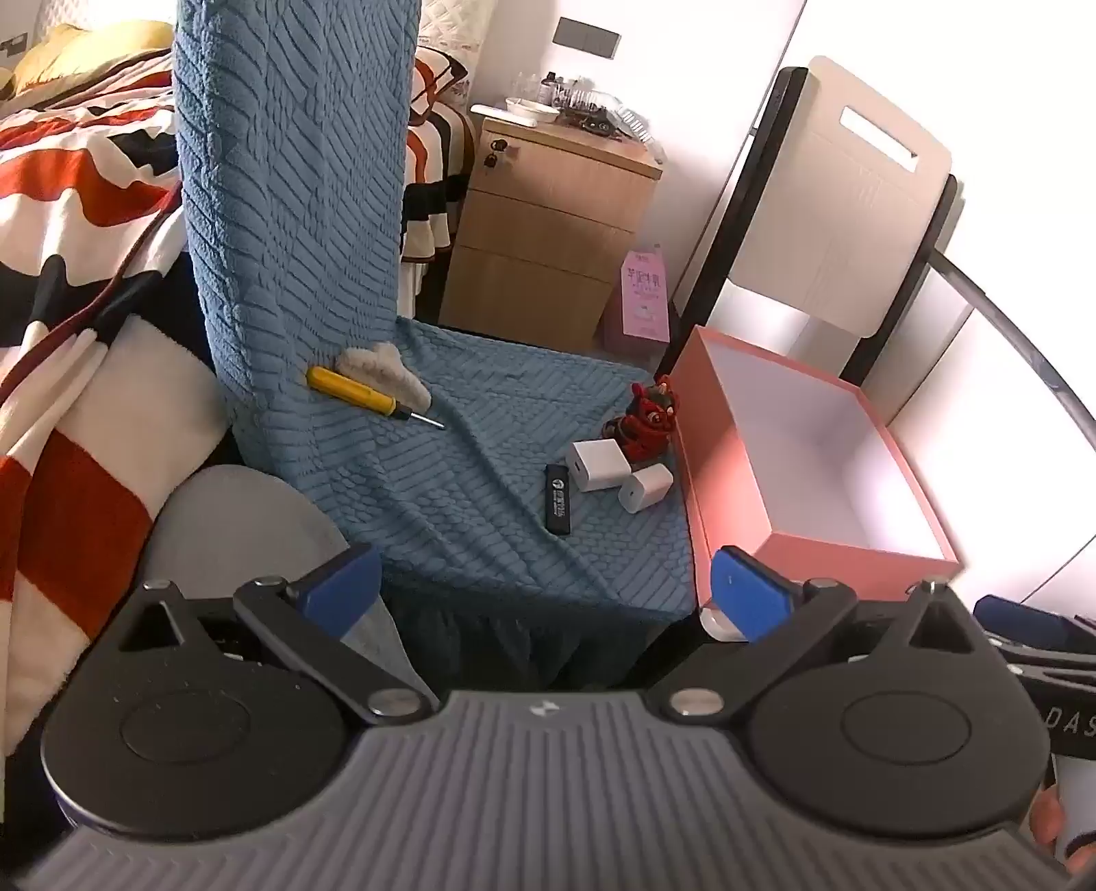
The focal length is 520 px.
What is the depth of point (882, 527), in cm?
57.2
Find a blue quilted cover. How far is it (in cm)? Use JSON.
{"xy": [291, 91], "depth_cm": 23.6}
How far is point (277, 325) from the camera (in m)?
0.297
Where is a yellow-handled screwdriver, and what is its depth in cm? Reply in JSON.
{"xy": [329, 382], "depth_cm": 44.5}
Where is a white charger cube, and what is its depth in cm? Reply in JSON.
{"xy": [595, 462], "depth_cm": 52.5}
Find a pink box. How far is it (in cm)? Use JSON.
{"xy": [637, 316], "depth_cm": 145.0}
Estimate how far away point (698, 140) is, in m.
1.333
